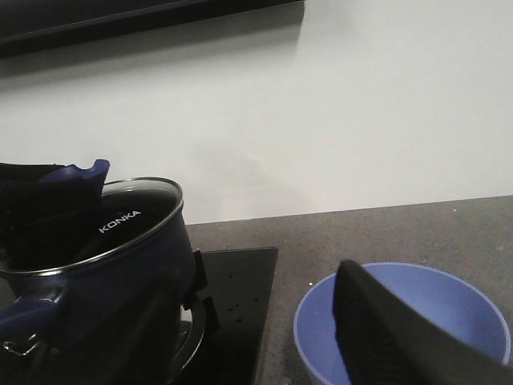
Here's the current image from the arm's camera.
In your own frame, how far and which ways do you need to move to touch the light blue bowl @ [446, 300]?
1) 15.8 centimetres to the left, 13.7 centimetres down, 17.5 centimetres forward 2) 15.8 centimetres to the right, 13.7 centimetres down, 17.5 centimetres forward 3) 15.8 centimetres to the left, 13.7 centimetres up, 17.5 centimetres forward 4) 15.8 centimetres to the right, 13.7 centimetres up, 17.5 centimetres forward
2
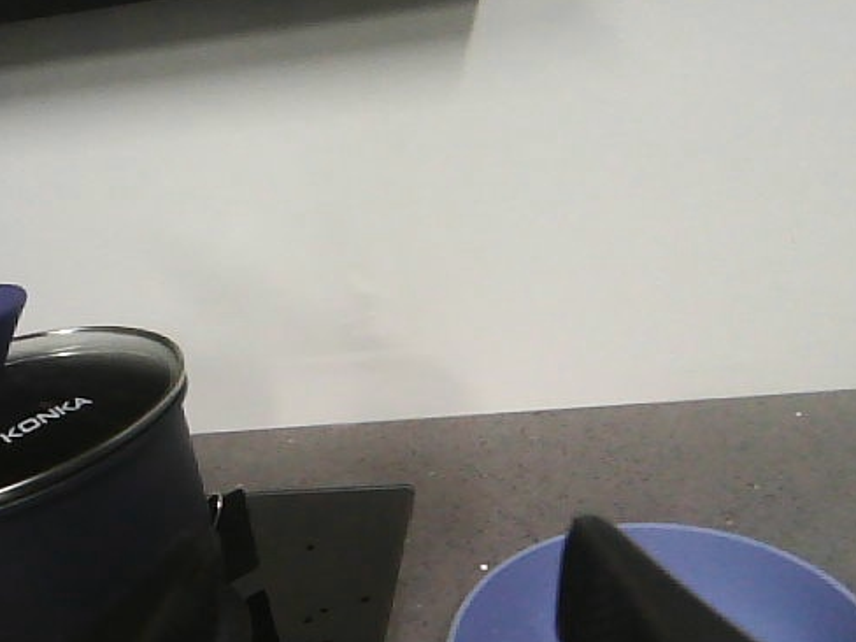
In your own frame, how far and which ways do you need to move to touch the light blue bowl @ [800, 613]?
1) 15.3 centimetres to the right, 13.5 centimetres up, 16.8 centimetres forward 2) 15.3 centimetres to the left, 13.5 centimetres up, 16.8 centimetres forward 3) 15.3 centimetres to the right, 13.5 centimetres down, 16.8 centimetres forward 4) 15.3 centimetres to the left, 13.5 centimetres down, 16.8 centimetres forward
3
